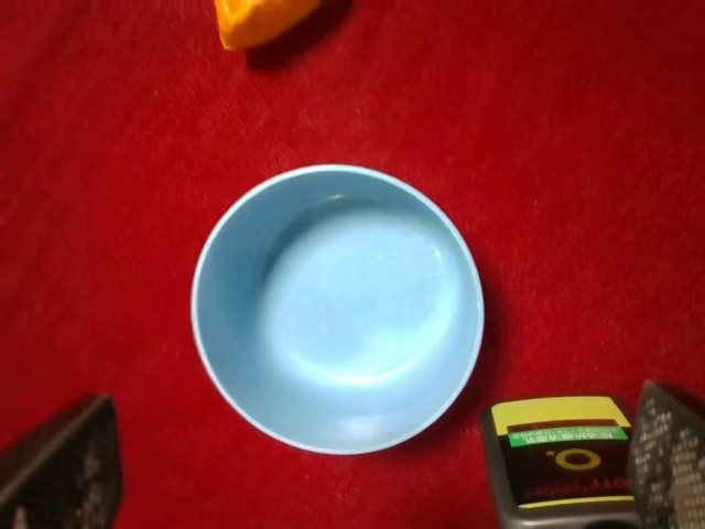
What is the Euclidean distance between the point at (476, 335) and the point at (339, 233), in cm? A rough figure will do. 8 centimetres
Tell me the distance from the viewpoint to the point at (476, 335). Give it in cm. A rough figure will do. 25 centimetres
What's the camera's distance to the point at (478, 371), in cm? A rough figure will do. 30 centimetres
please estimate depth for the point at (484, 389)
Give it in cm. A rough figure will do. 31 centimetres
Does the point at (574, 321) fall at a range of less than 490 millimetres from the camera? yes
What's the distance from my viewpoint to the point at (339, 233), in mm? 298 millimetres
